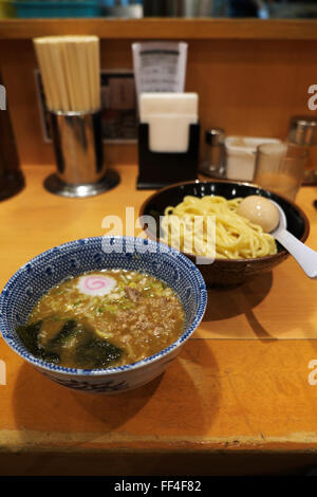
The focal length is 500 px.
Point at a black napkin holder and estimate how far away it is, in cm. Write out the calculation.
Position in the image: (166, 161)
Opposite edges: (138, 170), (198, 151)
Size in the image = √((198 - 138)² + (170 - 151)²) = 63 px
True size ≈ 9.0 cm
Depth = focal length × true size / size in the image = 500 × 9.0 / 63 = 71.4 cm
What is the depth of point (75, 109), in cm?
69.0
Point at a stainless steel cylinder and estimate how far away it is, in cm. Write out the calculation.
Position in the image: (78, 155)
Opposite edges: (73, 112), (85, 196)
Size in the image = √((85 - 73)² + (196 - 112)²) = 85 px
True size ≈ 12.2 cm
Depth = focal length × true size / size in the image = 500 × 12.2 / 85 = 71.8 cm
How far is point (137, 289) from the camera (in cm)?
48.4
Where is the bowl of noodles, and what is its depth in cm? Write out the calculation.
Position in the image: (218, 228)
Opposite edges: (142, 207), (302, 241)
Size in the image = √((302 - 142)² + (241 - 207)²) = 164 px
True size ≈ 18.4 cm
Depth = focal length × true size / size in the image = 500 × 18.4 / 164 = 56.1 cm
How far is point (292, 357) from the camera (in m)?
0.474
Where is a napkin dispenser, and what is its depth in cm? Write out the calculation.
Position in the image: (167, 139)
Opposite edges: (163, 186), (172, 93)
Size in the image = √((172 - 163)² + (186 - 93)²) = 93 px
True size ≈ 13.2 cm
Depth = focal length × true size / size in the image = 500 × 13.2 / 93 = 71.0 cm
